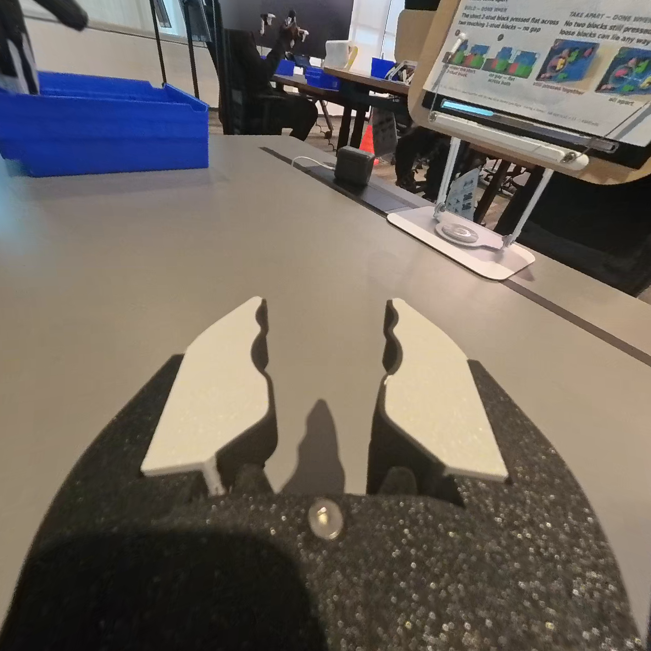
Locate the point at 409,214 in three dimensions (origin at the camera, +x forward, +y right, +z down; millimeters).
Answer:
(534, 159, -209)

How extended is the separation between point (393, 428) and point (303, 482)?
5.45 inches

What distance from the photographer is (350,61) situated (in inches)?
97.13

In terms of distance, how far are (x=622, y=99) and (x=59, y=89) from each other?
829 millimetres

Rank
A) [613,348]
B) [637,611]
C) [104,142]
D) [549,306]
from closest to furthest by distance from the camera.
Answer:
[637,611], [613,348], [549,306], [104,142]

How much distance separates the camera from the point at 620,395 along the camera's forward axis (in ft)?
0.912

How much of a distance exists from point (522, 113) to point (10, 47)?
0.675 m

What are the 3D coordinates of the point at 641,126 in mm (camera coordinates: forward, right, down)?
(280, 317, -199)

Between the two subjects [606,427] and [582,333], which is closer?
[606,427]

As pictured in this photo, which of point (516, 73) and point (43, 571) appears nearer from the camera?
point (43, 571)

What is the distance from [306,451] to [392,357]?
0.126 m

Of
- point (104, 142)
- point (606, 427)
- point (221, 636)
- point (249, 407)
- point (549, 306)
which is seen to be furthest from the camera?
point (104, 142)

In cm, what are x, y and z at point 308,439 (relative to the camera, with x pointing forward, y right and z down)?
(20.3, -1.2, 8.1)

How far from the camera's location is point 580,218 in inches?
37.11

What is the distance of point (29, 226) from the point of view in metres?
0.336

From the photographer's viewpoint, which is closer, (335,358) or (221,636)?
(221,636)

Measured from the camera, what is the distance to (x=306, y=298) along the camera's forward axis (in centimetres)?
31.7

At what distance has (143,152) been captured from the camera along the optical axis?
479 mm

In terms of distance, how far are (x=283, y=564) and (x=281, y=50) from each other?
3111mm

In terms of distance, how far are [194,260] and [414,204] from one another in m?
0.464

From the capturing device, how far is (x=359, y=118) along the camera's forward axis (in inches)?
90.66

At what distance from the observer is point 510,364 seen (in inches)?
11.33

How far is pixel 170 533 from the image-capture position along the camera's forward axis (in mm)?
48
